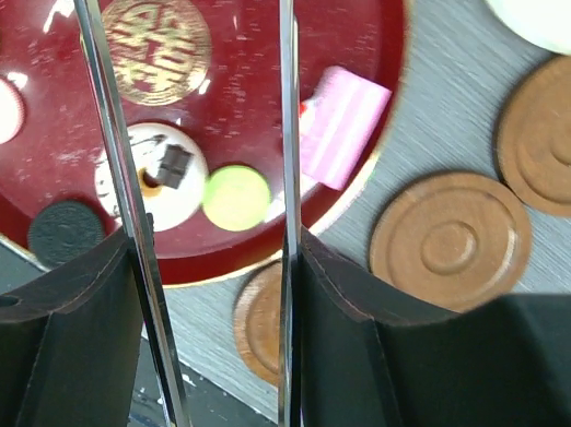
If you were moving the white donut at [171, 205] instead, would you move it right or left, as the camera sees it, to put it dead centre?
right
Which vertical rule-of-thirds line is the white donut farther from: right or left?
right
